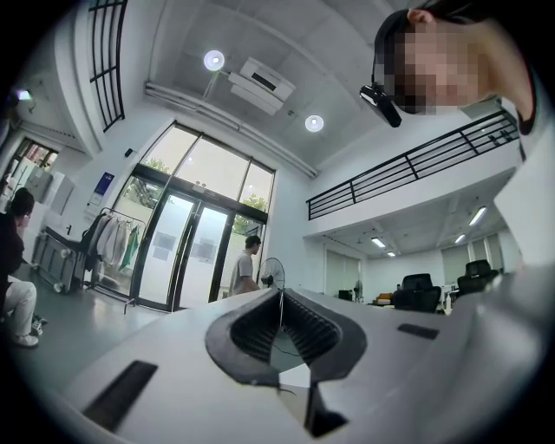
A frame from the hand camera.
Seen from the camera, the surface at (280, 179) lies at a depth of 4.19 m.
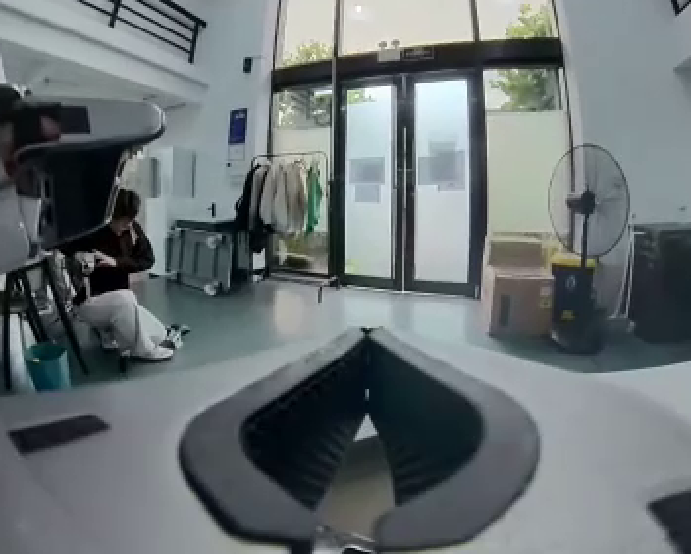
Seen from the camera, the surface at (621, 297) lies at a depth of 1.97 m.
